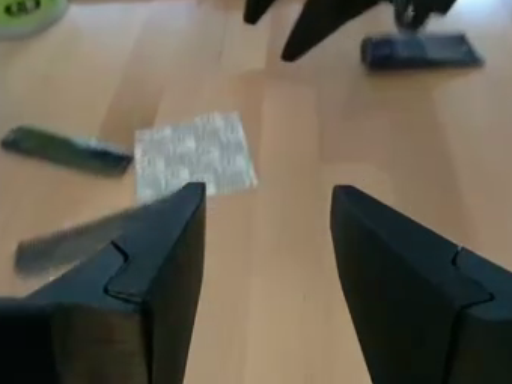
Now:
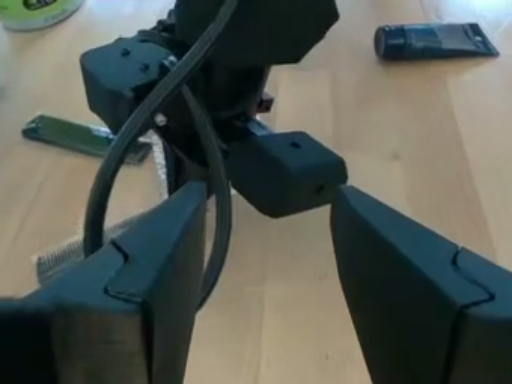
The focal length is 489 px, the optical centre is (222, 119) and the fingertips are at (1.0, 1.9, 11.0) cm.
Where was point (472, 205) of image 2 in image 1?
[461, 214]
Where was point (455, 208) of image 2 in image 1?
[444, 217]
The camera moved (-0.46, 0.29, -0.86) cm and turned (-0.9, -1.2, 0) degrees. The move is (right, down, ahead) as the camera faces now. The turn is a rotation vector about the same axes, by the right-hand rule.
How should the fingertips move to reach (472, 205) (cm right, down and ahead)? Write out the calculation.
Match in image 1: (461, 214)
Lens distortion: small
Corrected for the turn = (461, 214) rotated by (0.9, 1.2, 0) degrees = (473, 207)
Parallax in y = 207 - 205 = 2 px, too small to triangulate
Depth ≈ 32.4 cm
Right of the camera ≈ 16.7 cm
Down from the camera ≈ 5.8 cm
Offset = (right, down, depth) - fingertips = (16.7, 5.8, 32.4) - (1.0, 1.9, 11.0) = (15.7, 3.9, 21.4) cm
If I closed now, would that point be between the fingertips? no
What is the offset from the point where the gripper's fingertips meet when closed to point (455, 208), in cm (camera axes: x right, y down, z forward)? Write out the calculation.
Match in image 1: (444, 217)
Lens distortion: small
Corrected for the turn = (444, 217) rotated by (0.9, 1.2, 0) degrees = (456, 210)
Parallax in y = 210 - 208 = 2 px, too small to triangulate
Depth ≈ 32.4 cm
Right of the camera = (x - centre x) × depth / focal length = (455 - 222) × 32.4 / 489 = 15.4 cm
Down from the camera = (y - centre y) × depth / focal length = (208 - 119) × 32.4 / 489 = 5.9 cm
Offset = (right, down, depth) - fingertips = (15.4, 5.9, 32.4) - (1.0, 1.9, 11.0) = (14.4, 4.0, 21.4) cm
If I closed now, would that point be between the fingertips? no
